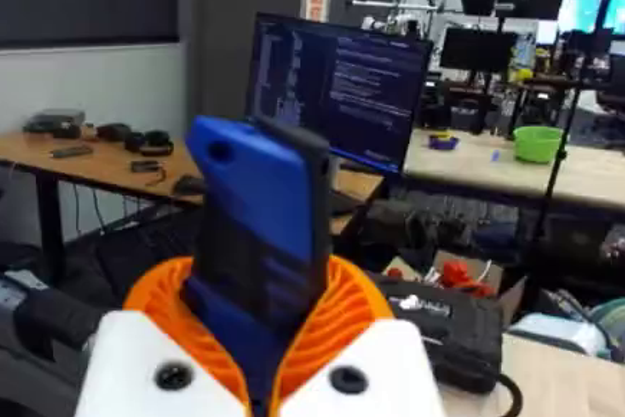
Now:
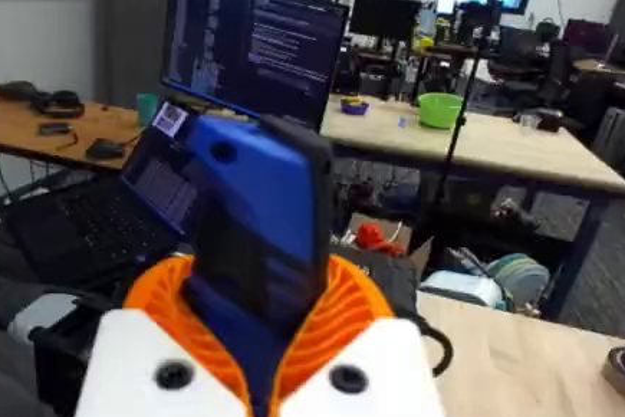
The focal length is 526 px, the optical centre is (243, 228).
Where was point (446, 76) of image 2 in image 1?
[545, 109]
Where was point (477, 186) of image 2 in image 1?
[584, 224]
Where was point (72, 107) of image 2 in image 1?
[162, 145]
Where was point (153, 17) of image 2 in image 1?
[241, 60]
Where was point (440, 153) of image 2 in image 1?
[538, 188]
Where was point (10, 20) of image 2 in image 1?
[111, 68]
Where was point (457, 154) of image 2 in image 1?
[558, 189]
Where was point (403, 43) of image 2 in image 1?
[497, 76]
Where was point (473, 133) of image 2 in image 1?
[577, 167]
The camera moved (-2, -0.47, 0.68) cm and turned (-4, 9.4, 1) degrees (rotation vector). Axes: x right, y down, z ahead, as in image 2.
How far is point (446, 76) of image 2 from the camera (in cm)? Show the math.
Same point in image 1: (545, 109)
Lens distortion: small
With the camera's turn undone = (545, 109) rotated by (4, -9.4, -1) degrees = (441, 76)
Shift in x = 441 - 446 = -5 px, too small to triangulate
Depth by eye: about 314.6 cm
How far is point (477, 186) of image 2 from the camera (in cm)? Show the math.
Same point in image 1: (584, 224)
Lens distortion: small
With the camera's turn undone = (584, 224) rotated by (4, -9.4, -1) degrees = (473, 184)
Shift in x = 473 - 477 = -4 px, too small to triangulate
Depth by eye: about 250.1 cm
